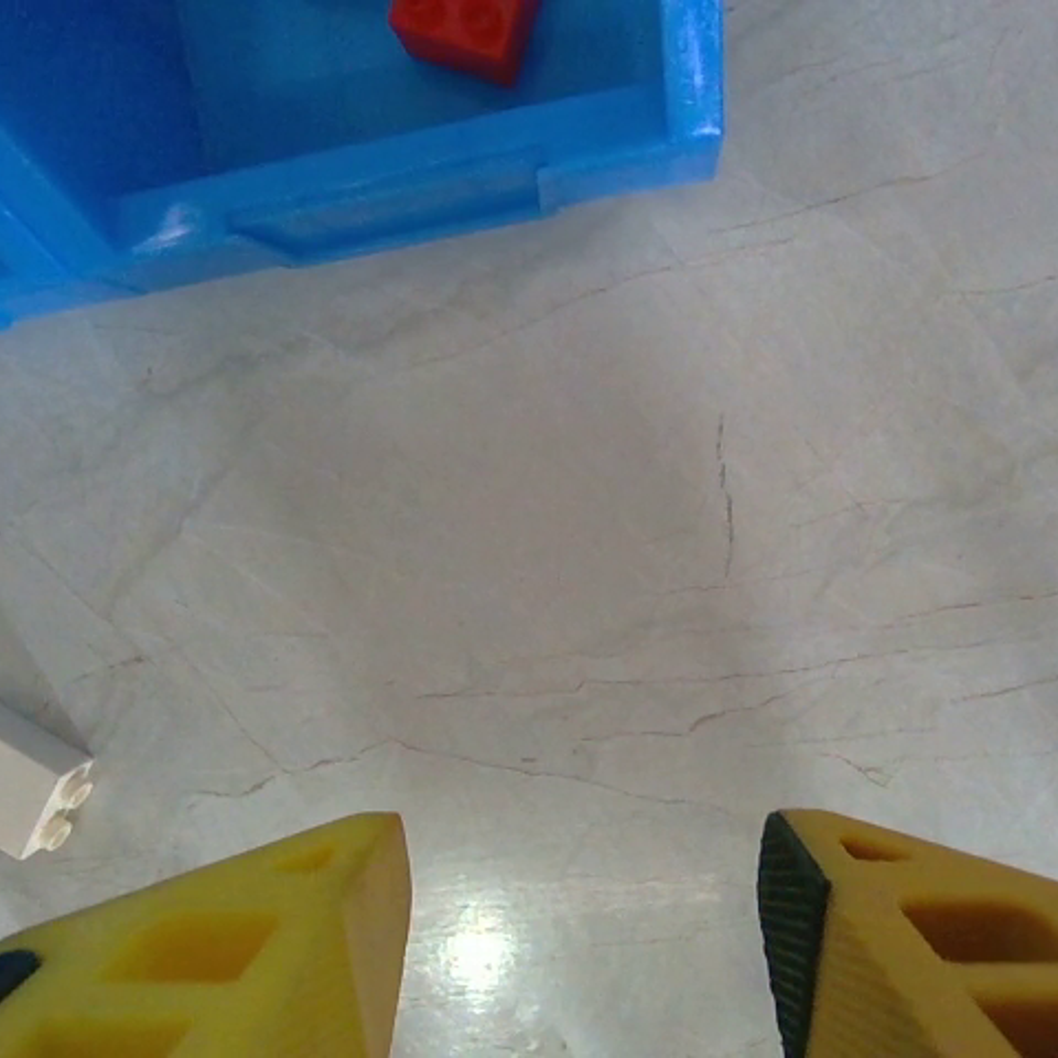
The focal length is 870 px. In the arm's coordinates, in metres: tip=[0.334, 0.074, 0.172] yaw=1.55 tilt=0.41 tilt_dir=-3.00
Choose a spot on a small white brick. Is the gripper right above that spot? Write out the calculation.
Small white brick: at (1, 781)
Going straight down, the gripper lands at: (621, 623)
Gap right in the image ≈ -0.187 m
Gap up in the image ≈ -0.048 m
Image right, in the arm's axes = (cos(yaw), sin(yaw)) = (cos(1.55), sin(1.55)) = (0.021, 1.000)
Image up, in the arm's axes = (-sin(yaw), cos(yaw)) = (-1.000, 0.021)
Move = gap right * image right + gap up * image up = -0.187 * (0.021, 1.000) + (-0.048) * (-1.000, 0.021) = (0.044, -0.188) m
Goal = tip + move = (0.334, 0.074) + (0.044, -0.188) = (0.378, -0.114) m
Length of the move = sqrt(0.044^2 + (-0.188)^2) = 0.193 m
Lined up (within 0.02 m)? 0.193 >= 0.02, so no
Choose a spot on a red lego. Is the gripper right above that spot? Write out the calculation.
Red lego: at (477, 38)
Going straight down, the gripper lands at: (621, 623)
Gap right in the image ≈ -0.035 m
Gap up in the image ≈ 0.154 m
Image right, in the arm's axes = (cos(yaw), sin(yaw)) = (cos(1.55), sin(1.55)) = (0.021, 1.000)
Image up, in the arm's axes = (-sin(yaw), cos(yaw)) = (-1.000, 0.021)
Move = gap right * image right + gap up * image up = -0.035 * (0.021, 1.000) + 0.154 * (-1.000, 0.021) = (-0.155, -0.032) m
Goal = tip + move = (0.334, 0.074) + (-0.155, -0.032) = (0.179, 0.042) m
Length of the move = sqrt((-0.155)^2 + (-0.032)^2) = 0.158 m
Lined up (within 0.02 m)? 0.158 >= 0.02, so no
